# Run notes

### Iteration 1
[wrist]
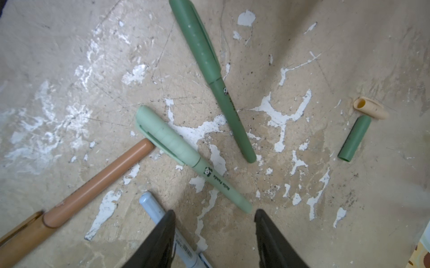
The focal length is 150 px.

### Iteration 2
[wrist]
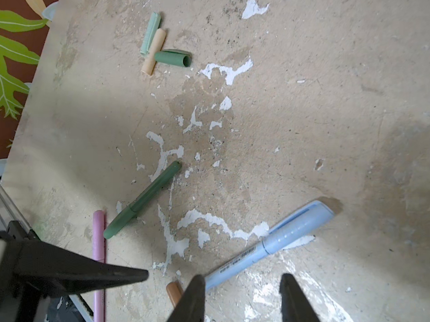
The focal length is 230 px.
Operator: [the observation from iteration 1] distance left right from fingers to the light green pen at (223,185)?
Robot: Right 9 mm.

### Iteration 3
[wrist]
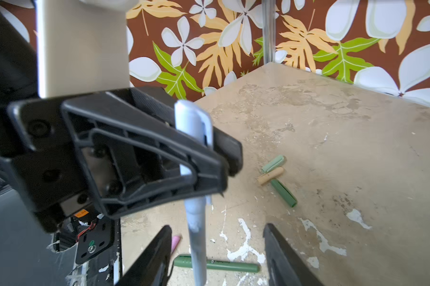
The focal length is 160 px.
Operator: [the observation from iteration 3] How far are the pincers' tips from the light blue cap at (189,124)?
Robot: 63 mm.
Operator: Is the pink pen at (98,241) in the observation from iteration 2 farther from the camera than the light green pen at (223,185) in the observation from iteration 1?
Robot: Yes.
